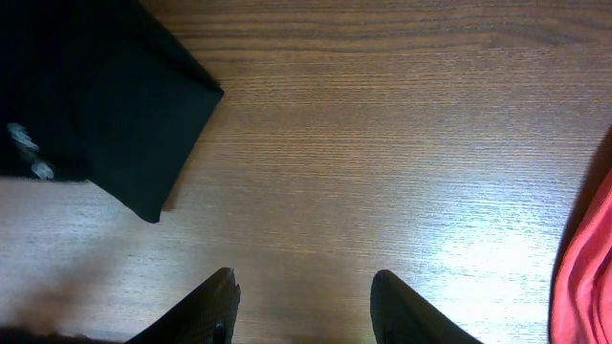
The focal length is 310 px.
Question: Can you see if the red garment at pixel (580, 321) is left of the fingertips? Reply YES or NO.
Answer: NO

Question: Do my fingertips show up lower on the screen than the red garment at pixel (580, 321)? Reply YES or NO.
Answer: NO

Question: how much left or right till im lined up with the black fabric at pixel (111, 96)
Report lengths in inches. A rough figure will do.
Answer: left by 7 inches

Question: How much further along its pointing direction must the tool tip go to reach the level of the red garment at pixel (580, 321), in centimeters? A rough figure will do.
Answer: ~12 centimeters

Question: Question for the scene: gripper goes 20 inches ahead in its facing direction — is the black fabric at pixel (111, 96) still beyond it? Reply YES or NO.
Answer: NO

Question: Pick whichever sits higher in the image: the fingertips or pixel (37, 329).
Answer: the fingertips

